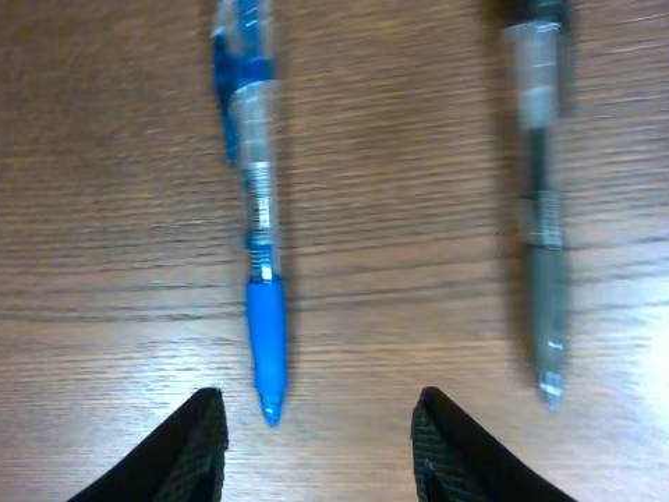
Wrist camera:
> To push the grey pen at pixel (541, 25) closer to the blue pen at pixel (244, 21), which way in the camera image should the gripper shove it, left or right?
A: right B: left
B
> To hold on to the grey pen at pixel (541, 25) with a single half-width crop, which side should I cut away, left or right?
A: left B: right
A
